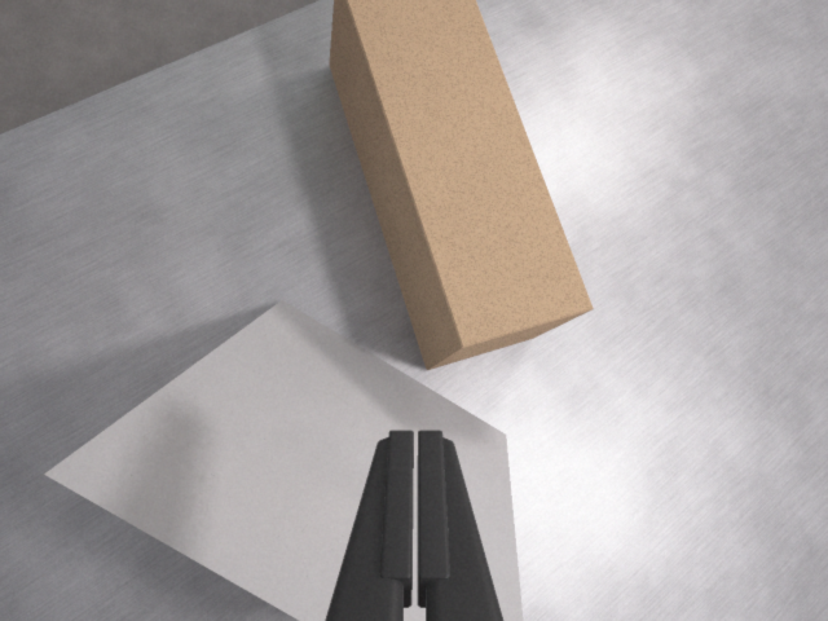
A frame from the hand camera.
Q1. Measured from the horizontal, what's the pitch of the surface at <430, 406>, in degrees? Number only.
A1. 56

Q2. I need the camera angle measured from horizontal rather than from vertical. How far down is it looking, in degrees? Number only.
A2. 72

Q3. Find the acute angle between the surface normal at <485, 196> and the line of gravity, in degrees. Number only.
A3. 0

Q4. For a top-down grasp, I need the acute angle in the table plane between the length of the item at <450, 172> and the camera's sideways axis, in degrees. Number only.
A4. 72

